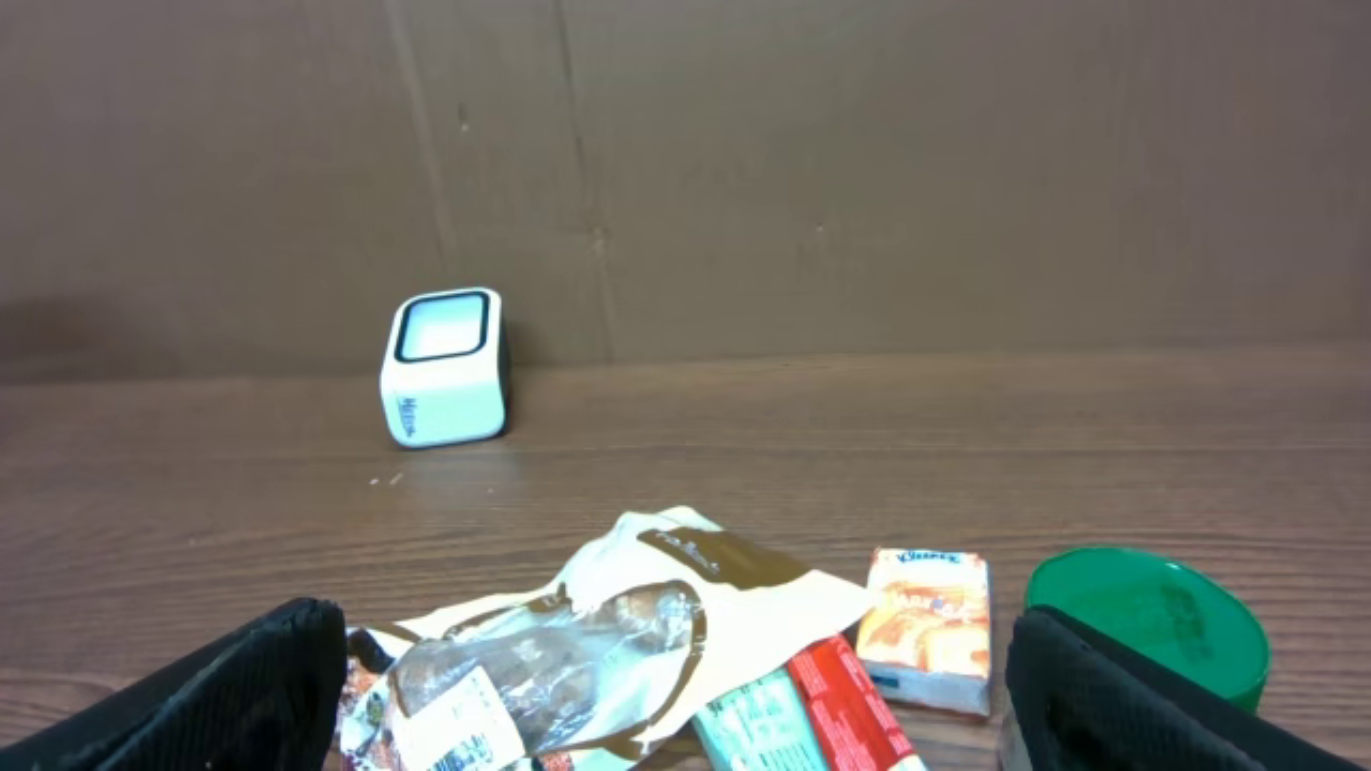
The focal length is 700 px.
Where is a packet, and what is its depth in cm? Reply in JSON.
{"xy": [926, 624], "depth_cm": 29.5}
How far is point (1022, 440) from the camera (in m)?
0.46
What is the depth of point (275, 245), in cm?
66.1
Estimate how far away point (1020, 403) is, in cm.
50.8
